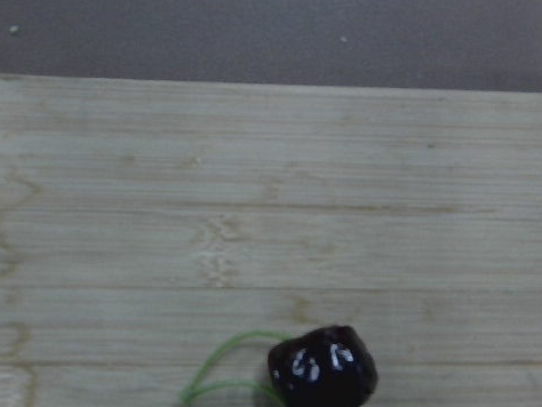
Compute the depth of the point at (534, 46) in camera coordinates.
The point at (534, 46) sits about 19.1 centimeters away.
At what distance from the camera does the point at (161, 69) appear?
It's about 18.0 centimeters away.
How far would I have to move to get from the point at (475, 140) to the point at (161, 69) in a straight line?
roughly 10.8 centimeters
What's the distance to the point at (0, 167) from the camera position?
16.2 centimeters, roughly.
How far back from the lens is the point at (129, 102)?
I'd say 16.7 centimeters.
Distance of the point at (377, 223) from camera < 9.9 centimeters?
No
